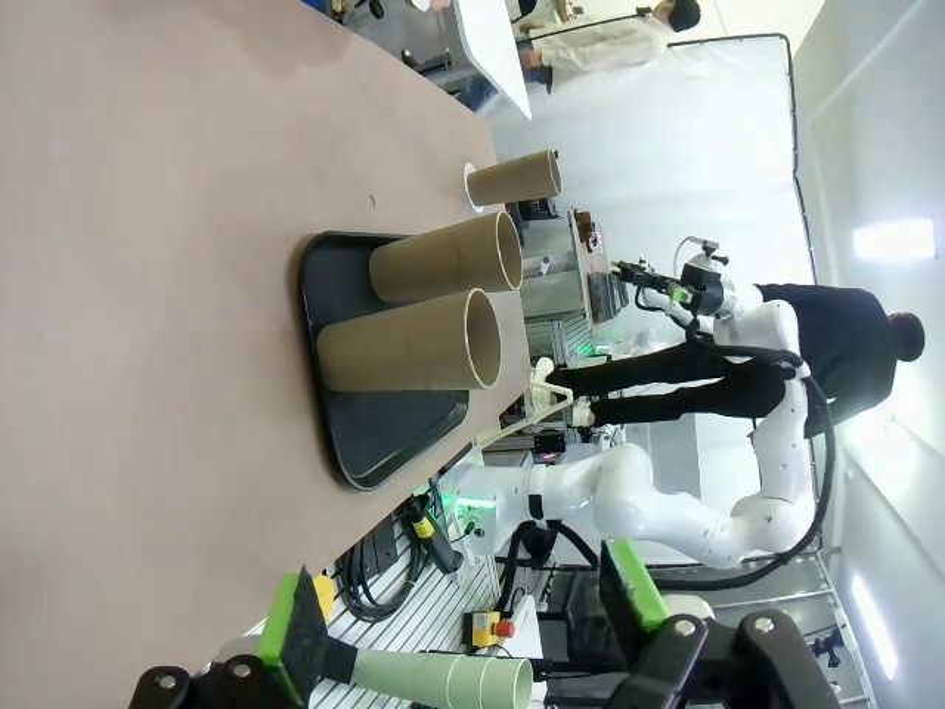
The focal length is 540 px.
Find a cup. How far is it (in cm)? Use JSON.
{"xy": [477, 251], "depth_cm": 51.3}
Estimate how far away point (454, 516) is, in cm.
96.7
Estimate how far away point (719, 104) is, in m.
2.453
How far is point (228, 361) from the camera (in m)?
0.373
